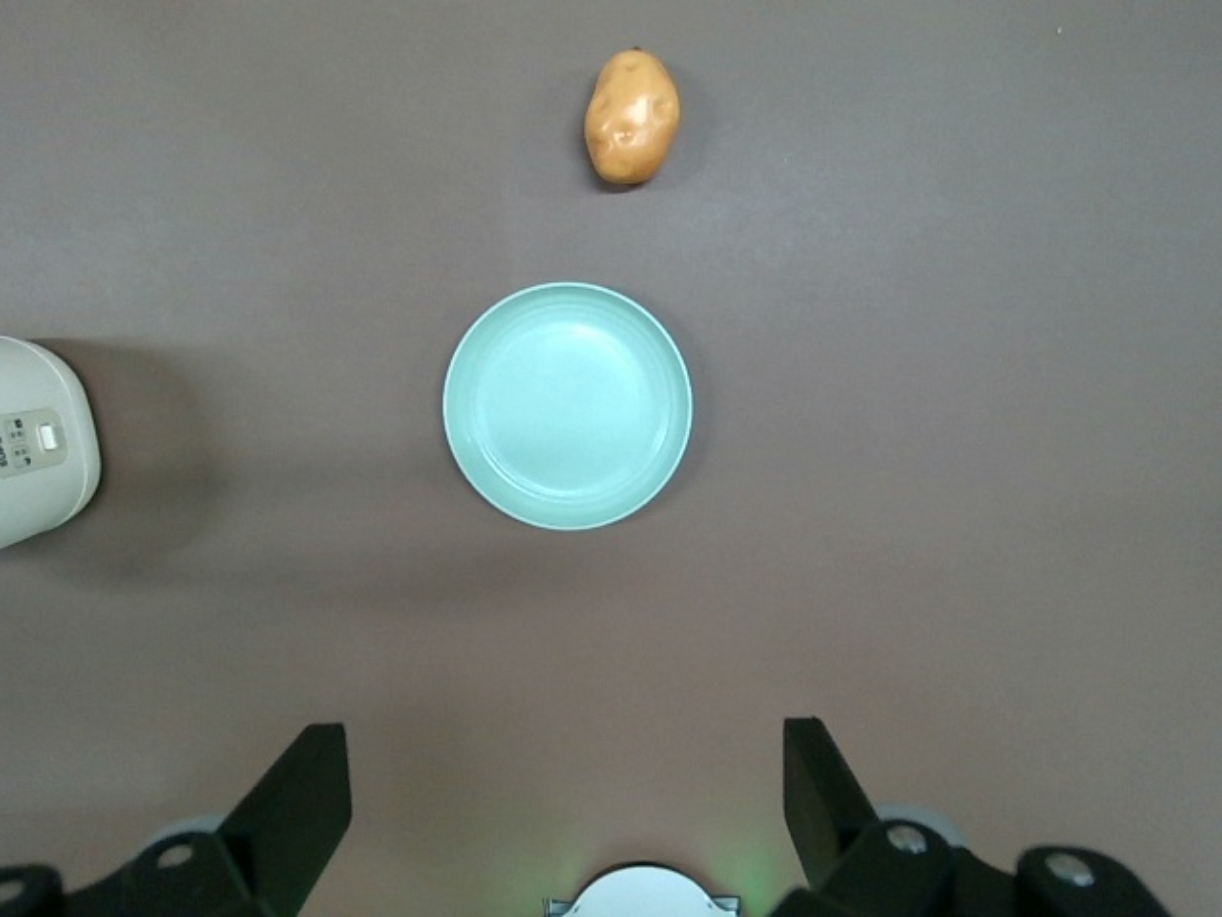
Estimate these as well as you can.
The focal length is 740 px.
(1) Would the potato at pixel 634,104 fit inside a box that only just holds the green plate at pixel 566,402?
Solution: Yes.
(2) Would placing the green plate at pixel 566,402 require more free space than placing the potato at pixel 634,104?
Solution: Yes.
